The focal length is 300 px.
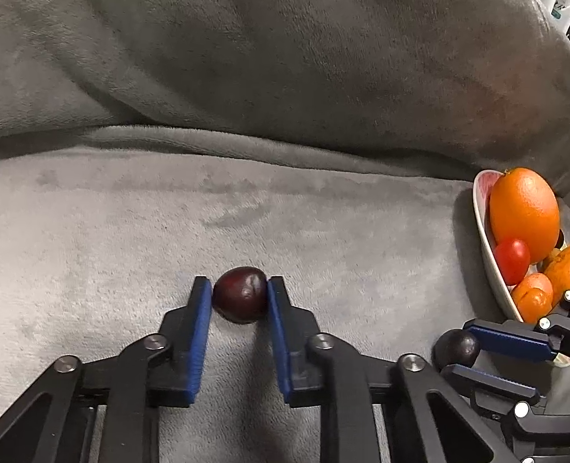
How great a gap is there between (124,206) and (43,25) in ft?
0.371

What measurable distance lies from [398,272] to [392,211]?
4.6 cm

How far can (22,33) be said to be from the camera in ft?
0.271

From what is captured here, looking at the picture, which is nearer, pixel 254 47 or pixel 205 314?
pixel 205 314

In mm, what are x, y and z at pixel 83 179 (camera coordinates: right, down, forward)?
(-110, -27, 134)

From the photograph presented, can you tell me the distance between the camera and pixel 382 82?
0.149 meters

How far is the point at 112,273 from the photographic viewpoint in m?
0.114

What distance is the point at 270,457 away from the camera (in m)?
0.092

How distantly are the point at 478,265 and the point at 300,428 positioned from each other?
0.166 m

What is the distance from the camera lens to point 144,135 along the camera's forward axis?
0.517 feet

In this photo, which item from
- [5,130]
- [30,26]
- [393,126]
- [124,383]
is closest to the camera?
[124,383]

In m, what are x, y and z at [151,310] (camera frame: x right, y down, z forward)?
(-0.054, 0.034, 0.111)

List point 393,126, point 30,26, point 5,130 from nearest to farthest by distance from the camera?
point 30,26 < point 5,130 < point 393,126

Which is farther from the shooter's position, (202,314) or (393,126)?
(393,126)

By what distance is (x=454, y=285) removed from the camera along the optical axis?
0.167m

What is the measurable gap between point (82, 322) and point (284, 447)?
3.80 inches

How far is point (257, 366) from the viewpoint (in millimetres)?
113

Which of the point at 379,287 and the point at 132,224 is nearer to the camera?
the point at 132,224

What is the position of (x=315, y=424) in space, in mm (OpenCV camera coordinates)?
(15, 80, 105)

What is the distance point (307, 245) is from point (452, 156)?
16.1 cm

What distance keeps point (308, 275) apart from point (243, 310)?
0.042m

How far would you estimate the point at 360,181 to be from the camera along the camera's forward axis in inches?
7.77

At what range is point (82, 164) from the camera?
13.9cm
